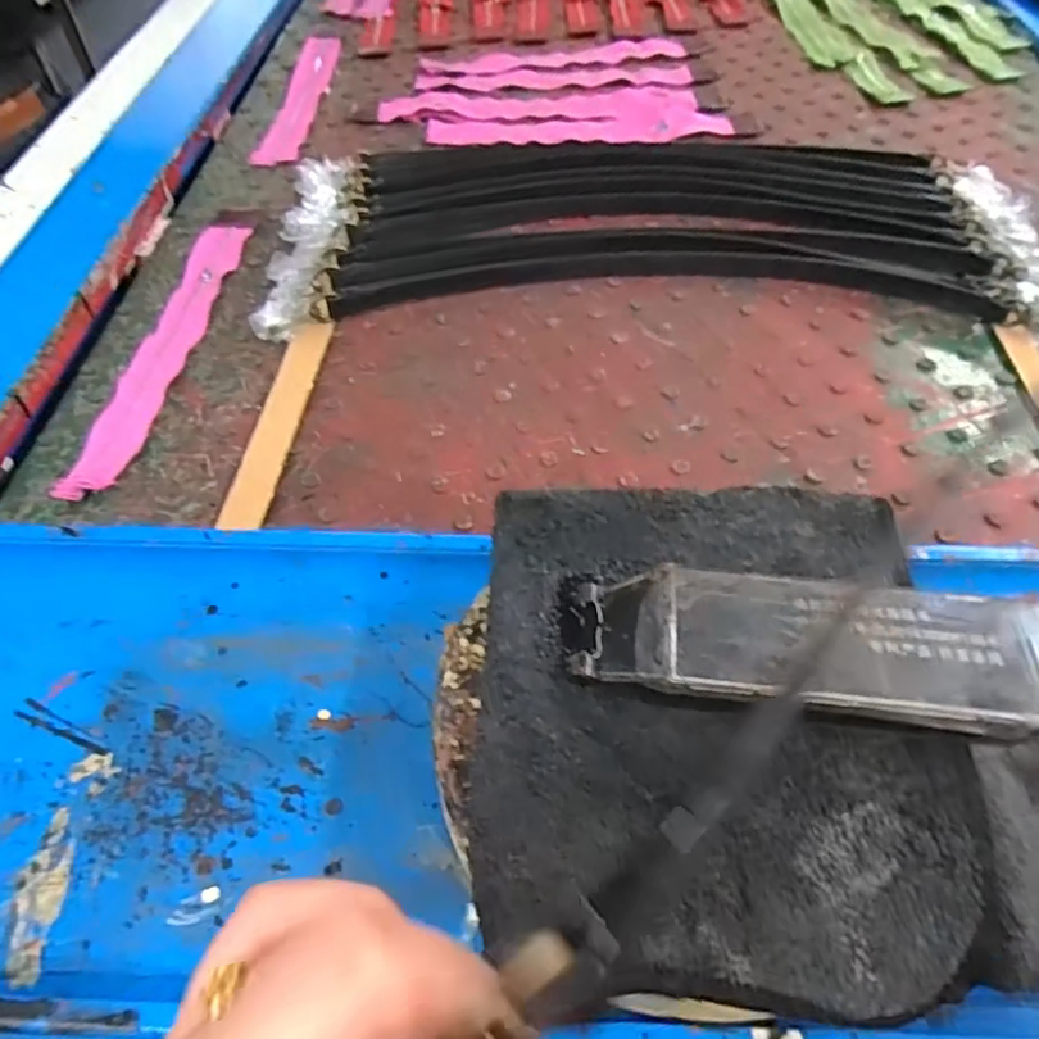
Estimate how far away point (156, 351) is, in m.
0.486
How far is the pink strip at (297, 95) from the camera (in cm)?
72.1
